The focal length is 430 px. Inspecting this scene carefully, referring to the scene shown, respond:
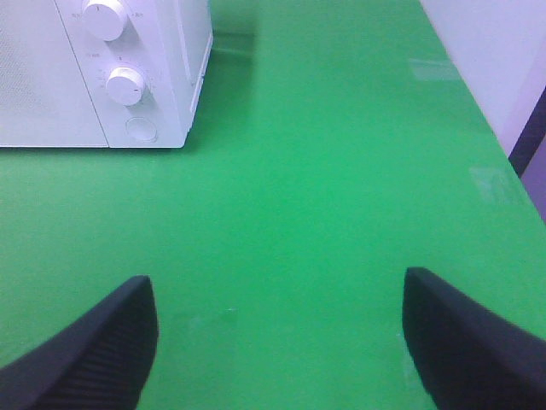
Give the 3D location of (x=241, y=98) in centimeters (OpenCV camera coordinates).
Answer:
(-4.6, -13.2, 61.7)

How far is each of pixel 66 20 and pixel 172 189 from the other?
196 millimetres

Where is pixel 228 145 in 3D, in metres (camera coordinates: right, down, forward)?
(-0.058, -0.056, 0.543)

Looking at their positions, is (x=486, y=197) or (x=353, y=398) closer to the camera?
(x=353, y=398)

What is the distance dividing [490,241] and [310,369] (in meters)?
0.245

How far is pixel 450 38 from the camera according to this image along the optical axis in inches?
27.46

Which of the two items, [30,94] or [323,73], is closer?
[30,94]

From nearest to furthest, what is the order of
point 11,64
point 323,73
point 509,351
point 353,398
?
point 509,351 < point 353,398 < point 11,64 < point 323,73

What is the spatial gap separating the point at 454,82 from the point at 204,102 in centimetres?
39.0

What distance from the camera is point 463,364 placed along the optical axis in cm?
8.5

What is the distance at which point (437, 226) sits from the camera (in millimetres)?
468

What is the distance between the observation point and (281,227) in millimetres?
456

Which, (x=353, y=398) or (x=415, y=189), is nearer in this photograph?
(x=353, y=398)

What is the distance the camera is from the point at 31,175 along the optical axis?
19.28 inches

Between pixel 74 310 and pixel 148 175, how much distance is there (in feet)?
0.568

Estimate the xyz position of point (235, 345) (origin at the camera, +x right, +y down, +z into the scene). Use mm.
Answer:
(-32, 133, 366)

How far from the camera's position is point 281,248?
438mm

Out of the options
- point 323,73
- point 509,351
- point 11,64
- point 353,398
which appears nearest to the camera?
point 509,351

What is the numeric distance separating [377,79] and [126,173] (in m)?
0.406

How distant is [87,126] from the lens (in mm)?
498

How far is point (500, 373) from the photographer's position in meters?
0.073

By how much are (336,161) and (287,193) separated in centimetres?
8.6

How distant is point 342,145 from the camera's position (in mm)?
557
